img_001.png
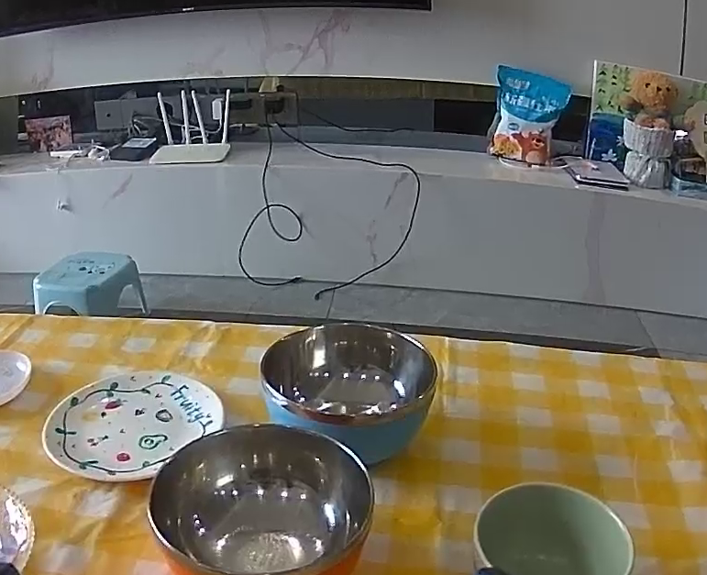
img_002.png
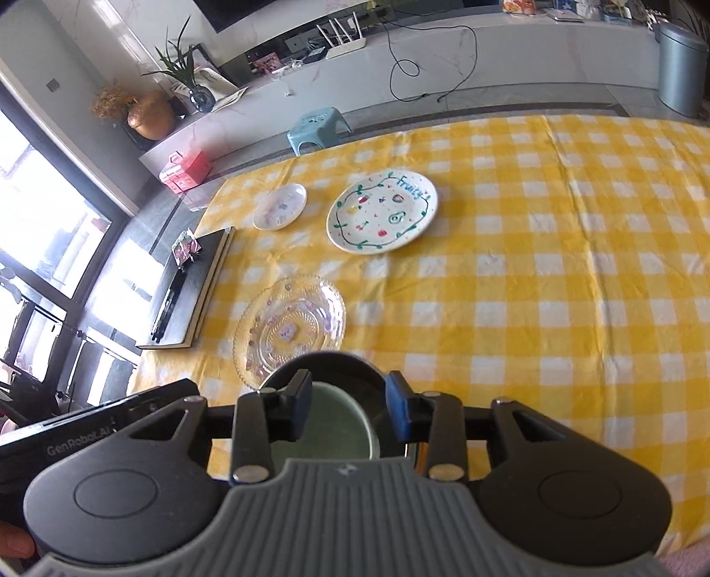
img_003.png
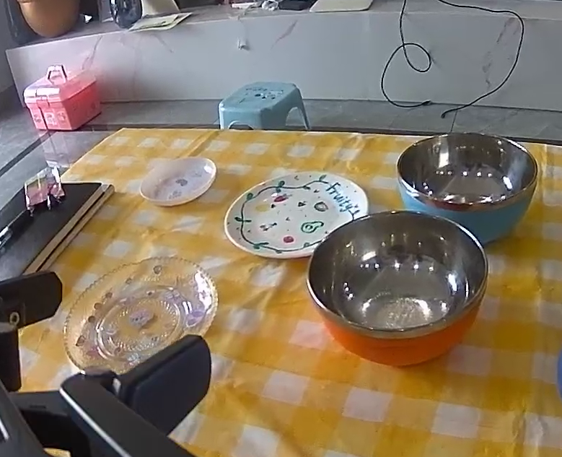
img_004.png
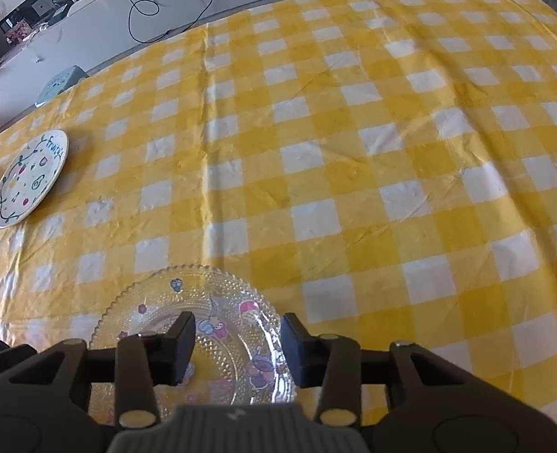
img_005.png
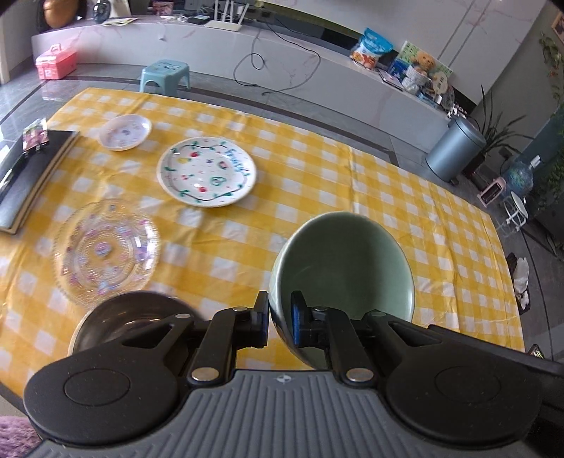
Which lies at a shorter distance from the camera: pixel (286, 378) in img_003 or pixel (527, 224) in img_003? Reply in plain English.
Pixel (286, 378) in img_003 is nearer.
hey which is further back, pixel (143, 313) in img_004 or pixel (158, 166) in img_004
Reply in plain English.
Looks like pixel (158, 166) in img_004.
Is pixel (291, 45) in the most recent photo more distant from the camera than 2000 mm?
no
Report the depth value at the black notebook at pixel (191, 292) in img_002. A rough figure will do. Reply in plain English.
Depth: 460 mm.
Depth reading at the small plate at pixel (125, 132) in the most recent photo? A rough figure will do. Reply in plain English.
Looks like 371 mm.
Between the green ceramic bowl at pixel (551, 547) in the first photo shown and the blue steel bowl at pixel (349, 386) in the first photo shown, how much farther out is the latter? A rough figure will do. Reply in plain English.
119 mm farther.
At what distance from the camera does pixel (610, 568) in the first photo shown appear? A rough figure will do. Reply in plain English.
It's 364 mm away.
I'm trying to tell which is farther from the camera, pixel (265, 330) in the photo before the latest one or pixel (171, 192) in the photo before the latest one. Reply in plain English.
It's pixel (171, 192) in the photo before the latest one.
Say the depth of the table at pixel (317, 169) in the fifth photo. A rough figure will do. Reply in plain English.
Its depth is about 455 mm.
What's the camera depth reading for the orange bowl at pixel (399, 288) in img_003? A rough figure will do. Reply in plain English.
Approximately 398 mm.
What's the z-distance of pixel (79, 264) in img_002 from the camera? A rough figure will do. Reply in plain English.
About 1898 mm.
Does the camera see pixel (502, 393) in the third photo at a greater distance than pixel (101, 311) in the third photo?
no
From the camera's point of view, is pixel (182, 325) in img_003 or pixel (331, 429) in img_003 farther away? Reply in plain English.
Pixel (182, 325) in img_003.
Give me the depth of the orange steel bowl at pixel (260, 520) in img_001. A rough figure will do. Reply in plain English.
389 mm or so.
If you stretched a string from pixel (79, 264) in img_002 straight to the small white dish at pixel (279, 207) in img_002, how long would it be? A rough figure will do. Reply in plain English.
Roughly 2388 mm.
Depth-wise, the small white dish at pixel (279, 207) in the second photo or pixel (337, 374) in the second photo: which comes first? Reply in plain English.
Pixel (337, 374) in the second photo is nearer the lens.
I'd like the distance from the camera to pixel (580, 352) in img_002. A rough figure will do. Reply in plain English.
238 mm, roughly.
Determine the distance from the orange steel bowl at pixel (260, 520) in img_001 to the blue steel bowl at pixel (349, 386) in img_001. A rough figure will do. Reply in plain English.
I get 151 mm.
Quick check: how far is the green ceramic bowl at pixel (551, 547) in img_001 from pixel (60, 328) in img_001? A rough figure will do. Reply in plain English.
Looks like 531 mm.
